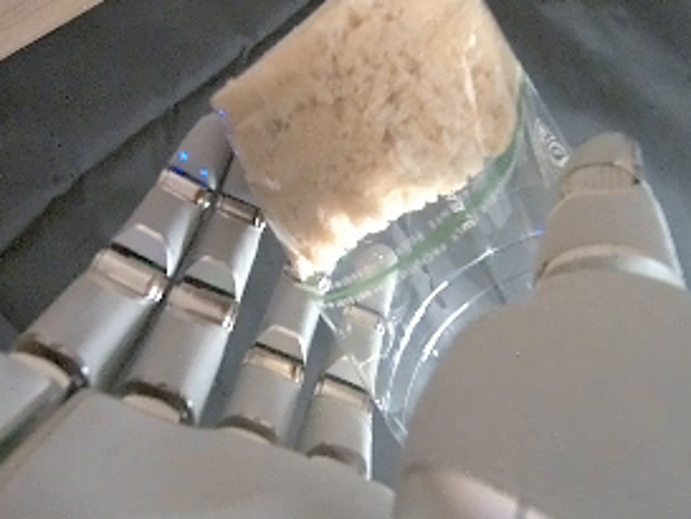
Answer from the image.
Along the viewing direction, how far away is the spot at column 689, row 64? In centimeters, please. about 76 centimeters
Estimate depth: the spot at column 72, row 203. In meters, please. about 0.43 meters
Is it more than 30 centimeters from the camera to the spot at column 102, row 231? yes
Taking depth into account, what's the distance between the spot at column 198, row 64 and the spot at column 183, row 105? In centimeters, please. about 3 centimeters
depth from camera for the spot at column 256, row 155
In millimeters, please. about 121 millimeters
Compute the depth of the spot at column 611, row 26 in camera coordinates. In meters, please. about 0.70 meters
